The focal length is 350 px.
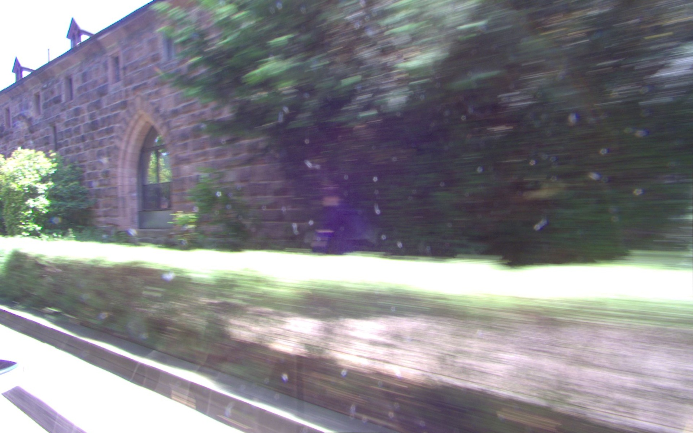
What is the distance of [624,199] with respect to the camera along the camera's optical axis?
4.42 m

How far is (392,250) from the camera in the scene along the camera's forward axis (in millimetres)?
5954

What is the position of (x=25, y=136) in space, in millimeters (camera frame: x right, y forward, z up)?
(-18361, 20252, 4757)

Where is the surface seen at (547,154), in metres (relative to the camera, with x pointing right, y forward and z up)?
(2.76, 4.87, 0.90)

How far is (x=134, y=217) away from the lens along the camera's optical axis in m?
15.2

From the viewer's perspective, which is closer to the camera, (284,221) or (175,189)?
(284,221)

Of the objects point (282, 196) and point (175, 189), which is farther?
point (175, 189)

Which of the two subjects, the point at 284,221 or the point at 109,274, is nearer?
the point at 109,274

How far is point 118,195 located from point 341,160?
1299cm

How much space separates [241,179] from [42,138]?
618 inches

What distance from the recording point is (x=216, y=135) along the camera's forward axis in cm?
680

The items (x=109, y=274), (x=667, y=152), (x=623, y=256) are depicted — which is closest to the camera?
(x=109, y=274)

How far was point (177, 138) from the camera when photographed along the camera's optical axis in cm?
1274

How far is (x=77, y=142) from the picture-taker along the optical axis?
55.5 ft

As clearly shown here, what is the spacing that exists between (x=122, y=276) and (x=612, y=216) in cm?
587

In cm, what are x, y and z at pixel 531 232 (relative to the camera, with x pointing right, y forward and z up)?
(261, 502, -12)

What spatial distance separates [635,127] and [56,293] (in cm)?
740

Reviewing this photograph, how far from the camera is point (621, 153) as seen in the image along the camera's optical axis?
4417 mm

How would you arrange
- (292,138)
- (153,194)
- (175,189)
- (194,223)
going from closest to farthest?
(292,138), (194,223), (175,189), (153,194)

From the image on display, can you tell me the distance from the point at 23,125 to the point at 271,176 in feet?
64.3

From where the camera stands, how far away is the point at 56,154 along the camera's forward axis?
15.5 m

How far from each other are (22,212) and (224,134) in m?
14.8

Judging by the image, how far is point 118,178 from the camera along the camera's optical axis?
15.0 meters
